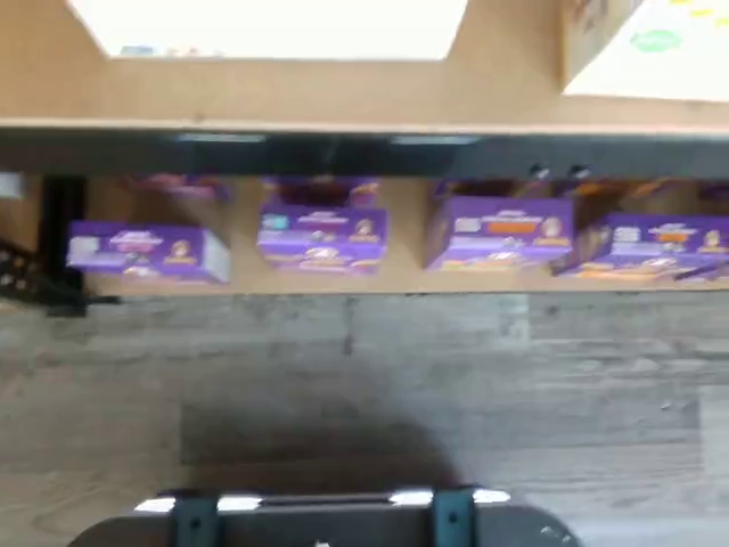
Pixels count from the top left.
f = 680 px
Estimate how far from the lens point (107, 347) is. (Unit: cm) Just the number.
100.0
Distance, point (401, 295) to point (107, 347)? (Unit: cm) Just the number.
43.5
Find the depth of point (395, 309). (Unit: cm) Just the number.
103.0
